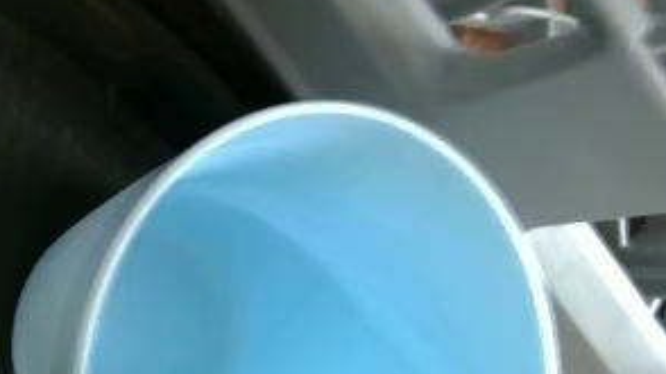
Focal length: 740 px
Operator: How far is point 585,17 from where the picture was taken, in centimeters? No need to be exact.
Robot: It's 12 cm away.
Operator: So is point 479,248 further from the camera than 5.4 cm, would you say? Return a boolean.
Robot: True
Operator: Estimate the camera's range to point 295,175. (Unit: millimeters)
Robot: Looks like 132 mm.
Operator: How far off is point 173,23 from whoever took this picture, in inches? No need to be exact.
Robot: That's 6 in.
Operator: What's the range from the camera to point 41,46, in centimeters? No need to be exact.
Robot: About 16 cm from the camera.
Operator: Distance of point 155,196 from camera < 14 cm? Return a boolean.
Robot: True
